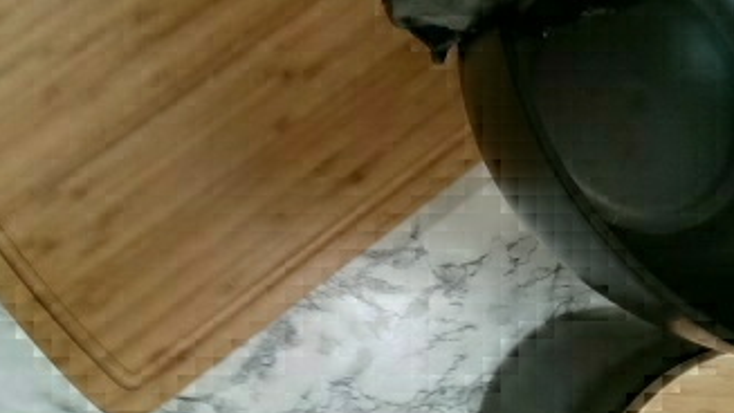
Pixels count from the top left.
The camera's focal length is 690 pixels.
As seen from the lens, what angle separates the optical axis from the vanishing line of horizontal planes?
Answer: Around 85 degrees.
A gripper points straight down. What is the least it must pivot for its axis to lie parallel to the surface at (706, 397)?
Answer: Around 81 degrees.
